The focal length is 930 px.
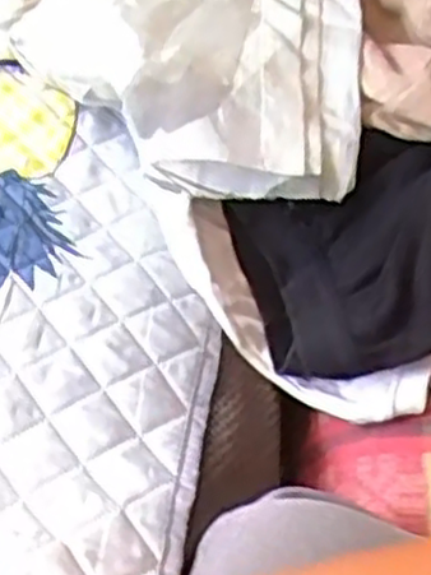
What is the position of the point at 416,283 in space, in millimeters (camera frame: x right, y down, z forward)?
(118, -2, 553)

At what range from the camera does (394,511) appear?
0.543 metres

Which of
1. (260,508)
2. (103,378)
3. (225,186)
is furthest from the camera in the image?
(225,186)

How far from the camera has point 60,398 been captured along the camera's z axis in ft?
1.721

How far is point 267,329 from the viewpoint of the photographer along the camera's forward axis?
1.965 feet

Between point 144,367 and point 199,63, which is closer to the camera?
point 144,367

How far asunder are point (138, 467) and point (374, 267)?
19.6cm

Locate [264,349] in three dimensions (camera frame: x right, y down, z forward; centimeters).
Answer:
(3.1, 4.0, 59.1)

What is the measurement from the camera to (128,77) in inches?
23.64

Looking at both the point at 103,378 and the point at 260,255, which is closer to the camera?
the point at 103,378

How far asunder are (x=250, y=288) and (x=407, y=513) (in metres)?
0.173

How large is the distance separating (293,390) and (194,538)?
0.138m

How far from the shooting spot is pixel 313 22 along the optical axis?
629mm

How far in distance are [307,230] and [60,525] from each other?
253 mm

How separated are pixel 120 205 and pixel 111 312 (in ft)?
0.314

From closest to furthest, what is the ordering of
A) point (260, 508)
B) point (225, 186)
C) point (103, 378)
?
point (260, 508) → point (103, 378) → point (225, 186)

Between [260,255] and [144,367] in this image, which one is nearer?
[144,367]

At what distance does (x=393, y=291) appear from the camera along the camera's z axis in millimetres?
561

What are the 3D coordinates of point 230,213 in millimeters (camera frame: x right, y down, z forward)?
(10, -49, 620)

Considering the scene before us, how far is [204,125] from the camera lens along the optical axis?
1.906 ft

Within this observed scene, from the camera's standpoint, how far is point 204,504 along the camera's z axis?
49.5 cm

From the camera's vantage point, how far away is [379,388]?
0.566 m

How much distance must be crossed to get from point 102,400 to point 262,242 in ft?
0.530
